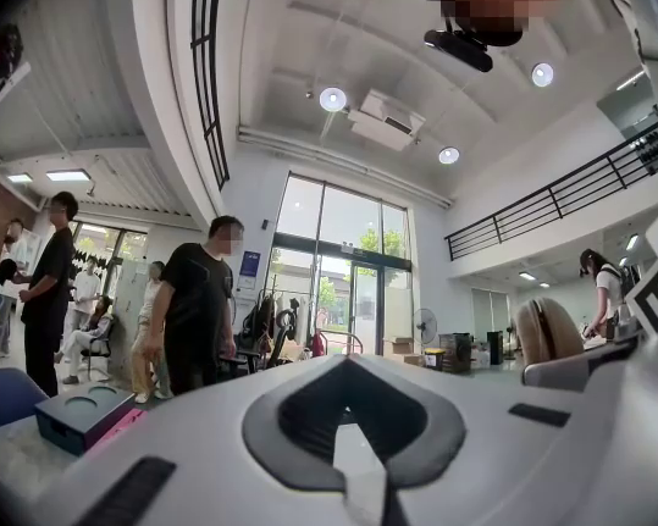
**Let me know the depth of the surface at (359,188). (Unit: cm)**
About 448.6 cm.

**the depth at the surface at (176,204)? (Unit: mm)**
2527 mm.

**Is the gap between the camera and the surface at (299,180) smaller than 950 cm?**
yes

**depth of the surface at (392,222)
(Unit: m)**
Around 4.732 m.

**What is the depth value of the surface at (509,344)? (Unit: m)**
The surface at (509,344) sits about 4.085 m away.

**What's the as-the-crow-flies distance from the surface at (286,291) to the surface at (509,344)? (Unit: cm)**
Around 698.2 cm, point to point.

